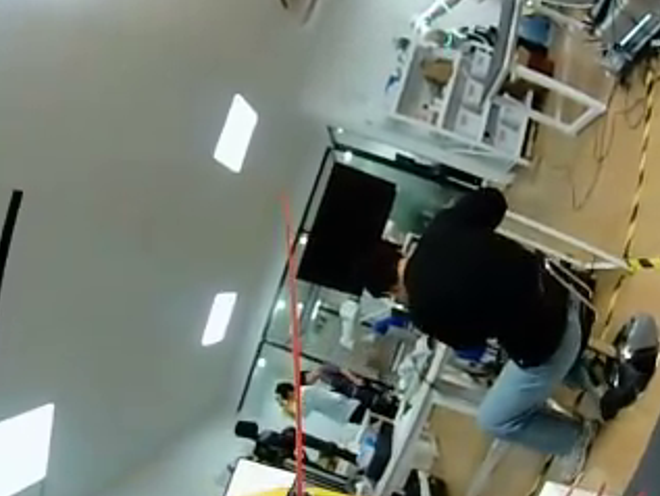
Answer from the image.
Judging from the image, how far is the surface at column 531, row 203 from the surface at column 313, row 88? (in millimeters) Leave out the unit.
2736
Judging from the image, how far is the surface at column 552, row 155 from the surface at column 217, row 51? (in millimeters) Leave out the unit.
2768
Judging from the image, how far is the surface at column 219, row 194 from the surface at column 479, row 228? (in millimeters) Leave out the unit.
2815
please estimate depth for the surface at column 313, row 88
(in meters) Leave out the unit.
4.869
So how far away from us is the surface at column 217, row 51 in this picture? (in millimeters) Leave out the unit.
2899
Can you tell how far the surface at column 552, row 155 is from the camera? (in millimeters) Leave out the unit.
3326
